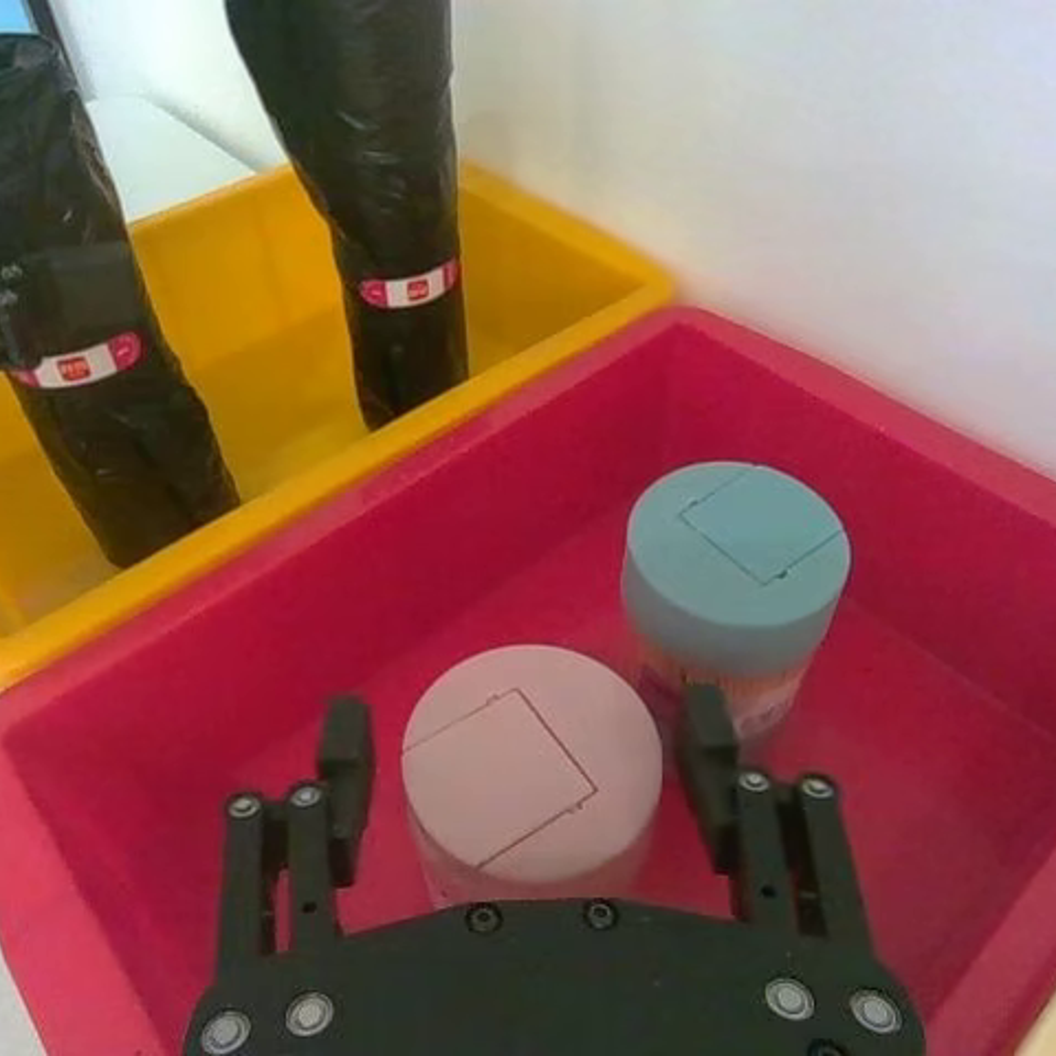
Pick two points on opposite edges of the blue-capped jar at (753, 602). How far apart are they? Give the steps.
Real size ≈ 4.5 cm
Opposite edges: (627, 555), (825, 629)
Size in pixels = √((825 - 627)² + (629 - 555)²) = 211 px
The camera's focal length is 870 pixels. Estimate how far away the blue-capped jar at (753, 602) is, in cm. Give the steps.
Depth = focal length × real size / size in pixels = 870 × 4.5 / 211 = 18.6 cm
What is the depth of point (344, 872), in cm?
14.3
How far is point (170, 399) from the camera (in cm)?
26.0
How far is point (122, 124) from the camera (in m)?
0.560
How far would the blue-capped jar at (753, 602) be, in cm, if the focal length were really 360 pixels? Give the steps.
Depth = focal length × real size / size in pixels = 360 × 4.5 / 211 = 7.7 cm
